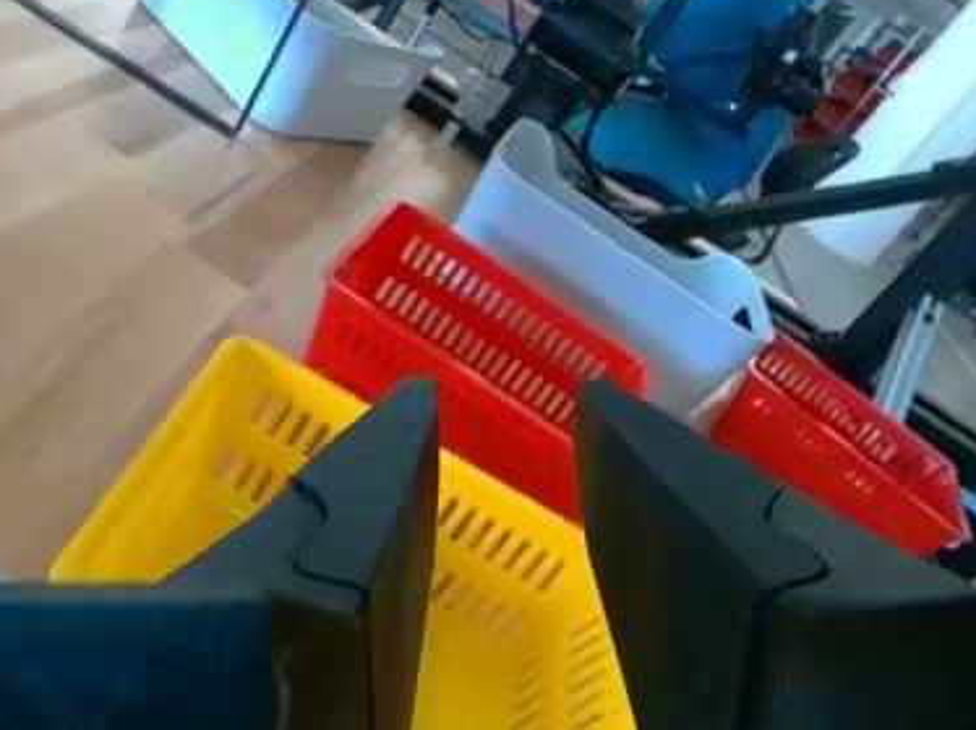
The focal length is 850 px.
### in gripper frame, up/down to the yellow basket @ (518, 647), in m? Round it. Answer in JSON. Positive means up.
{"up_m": -0.16}

